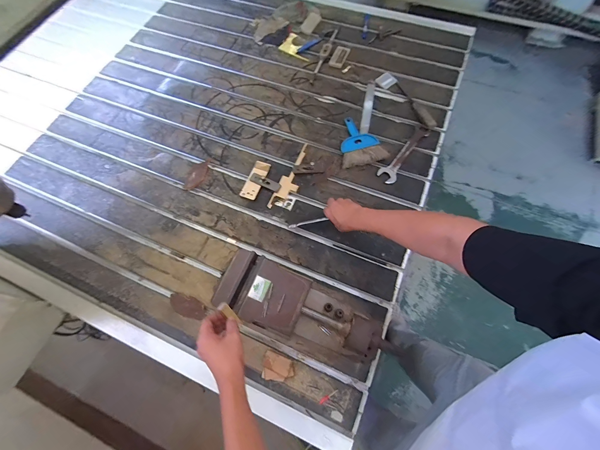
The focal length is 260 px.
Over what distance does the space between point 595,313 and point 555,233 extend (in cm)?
167.9

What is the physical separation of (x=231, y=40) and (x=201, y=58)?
0.518 ft

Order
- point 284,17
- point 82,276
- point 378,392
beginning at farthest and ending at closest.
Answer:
point 378,392 > point 284,17 > point 82,276

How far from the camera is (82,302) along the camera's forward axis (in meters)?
0.694

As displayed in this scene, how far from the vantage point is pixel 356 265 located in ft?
2.307

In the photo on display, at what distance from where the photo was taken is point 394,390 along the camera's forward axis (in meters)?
1.247

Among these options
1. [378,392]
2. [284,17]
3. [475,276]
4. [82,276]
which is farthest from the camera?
[378,392]

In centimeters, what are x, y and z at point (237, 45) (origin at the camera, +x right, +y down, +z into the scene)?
(-25.3, -72.5, 103.6)

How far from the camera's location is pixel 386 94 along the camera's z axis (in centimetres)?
91.2

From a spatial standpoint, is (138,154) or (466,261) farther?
(138,154)

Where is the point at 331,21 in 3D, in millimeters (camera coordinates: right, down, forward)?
(128, -833, 1052)

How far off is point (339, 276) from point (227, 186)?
0.438 m

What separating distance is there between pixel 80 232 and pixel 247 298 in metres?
0.588

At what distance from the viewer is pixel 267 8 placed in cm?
111.2

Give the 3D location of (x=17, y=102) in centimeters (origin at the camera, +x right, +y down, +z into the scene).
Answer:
(-106.7, -46.2, 97.1)

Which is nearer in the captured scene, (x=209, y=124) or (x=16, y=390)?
(x=209, y=124)

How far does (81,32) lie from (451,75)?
1535mm

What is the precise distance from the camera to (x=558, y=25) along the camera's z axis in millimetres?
1688

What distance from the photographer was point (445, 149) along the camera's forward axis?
1.715m

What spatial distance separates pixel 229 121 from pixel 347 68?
18.95 inches

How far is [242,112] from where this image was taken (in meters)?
0.902

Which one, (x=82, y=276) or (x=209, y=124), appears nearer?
(x=82, y=276)

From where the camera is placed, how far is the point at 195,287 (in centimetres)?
69.2
